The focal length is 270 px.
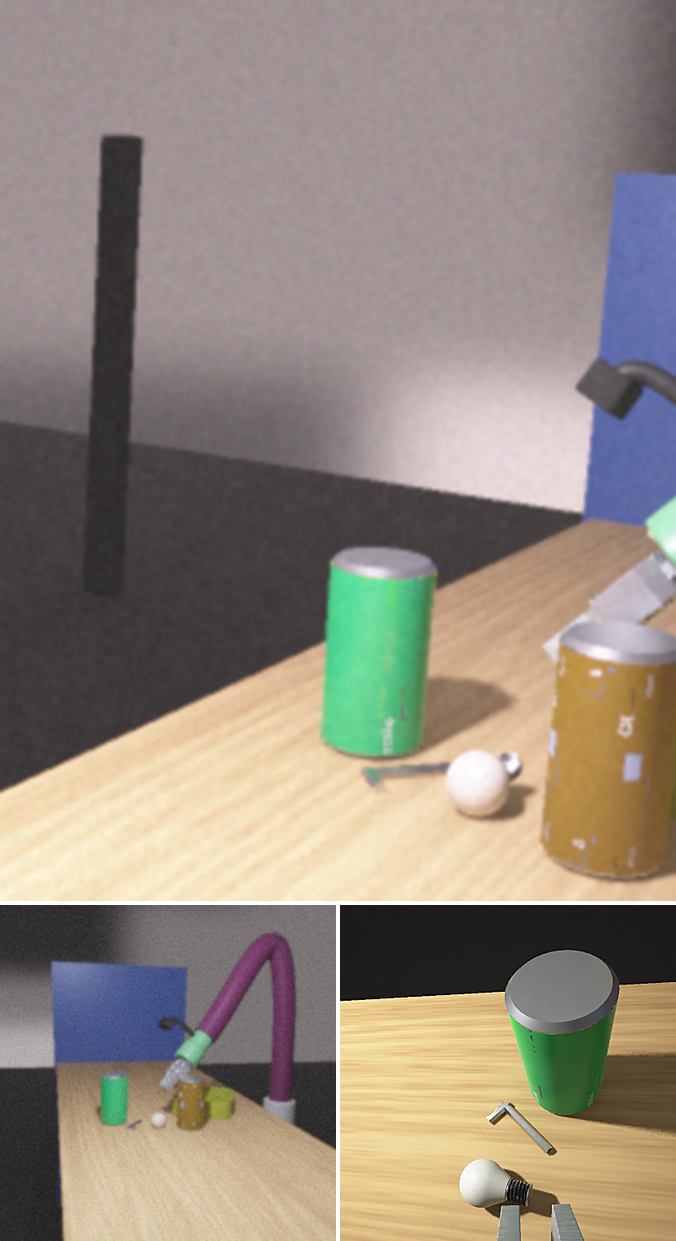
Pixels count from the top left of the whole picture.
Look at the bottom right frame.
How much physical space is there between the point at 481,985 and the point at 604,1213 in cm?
133.9

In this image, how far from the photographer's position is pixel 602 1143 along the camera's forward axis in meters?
0.220

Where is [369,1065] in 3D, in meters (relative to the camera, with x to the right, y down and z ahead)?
(-0.162, -0.009, 0.321)

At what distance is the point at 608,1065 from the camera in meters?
0.256

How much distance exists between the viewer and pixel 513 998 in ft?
0.508

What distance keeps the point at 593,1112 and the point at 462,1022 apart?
0.609ft

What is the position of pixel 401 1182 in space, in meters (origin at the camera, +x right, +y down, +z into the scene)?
(-0.095, 0.098, 0.240)

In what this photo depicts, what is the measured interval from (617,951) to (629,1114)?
4.385 ft

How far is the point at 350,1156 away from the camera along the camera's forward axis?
0.867ft

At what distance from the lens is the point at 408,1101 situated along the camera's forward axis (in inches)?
11.15

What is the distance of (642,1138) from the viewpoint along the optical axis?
0.215 meters

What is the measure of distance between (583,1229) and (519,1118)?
0.327ft

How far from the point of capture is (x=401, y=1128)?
26.8cm

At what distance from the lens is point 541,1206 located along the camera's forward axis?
0.674ft
